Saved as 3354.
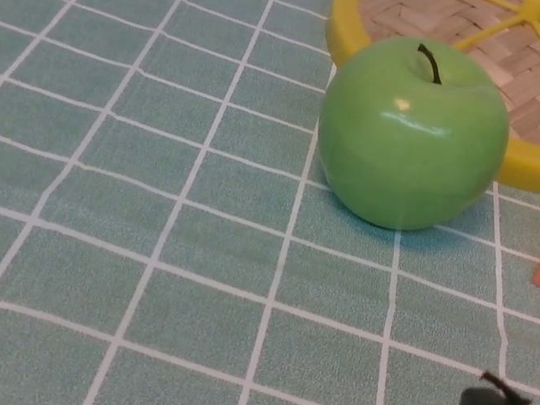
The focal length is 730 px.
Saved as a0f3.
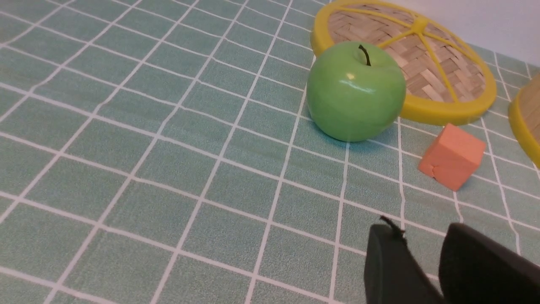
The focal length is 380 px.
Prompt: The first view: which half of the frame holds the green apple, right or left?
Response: right

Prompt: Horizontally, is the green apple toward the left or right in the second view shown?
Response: right

